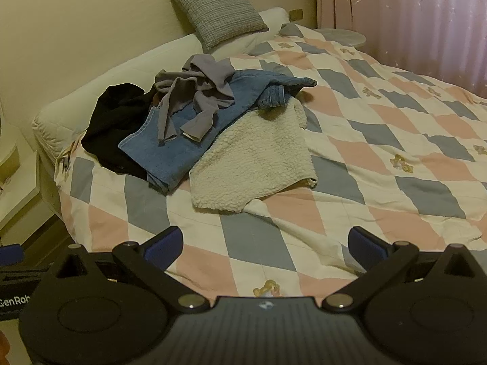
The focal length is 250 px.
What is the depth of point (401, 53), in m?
1.502
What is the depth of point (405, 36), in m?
1.401
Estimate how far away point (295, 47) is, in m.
1.071
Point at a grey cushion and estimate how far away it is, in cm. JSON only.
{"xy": [217, 6], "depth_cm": 102.0}
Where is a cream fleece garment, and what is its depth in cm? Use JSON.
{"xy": [262, 155], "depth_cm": 63.9}
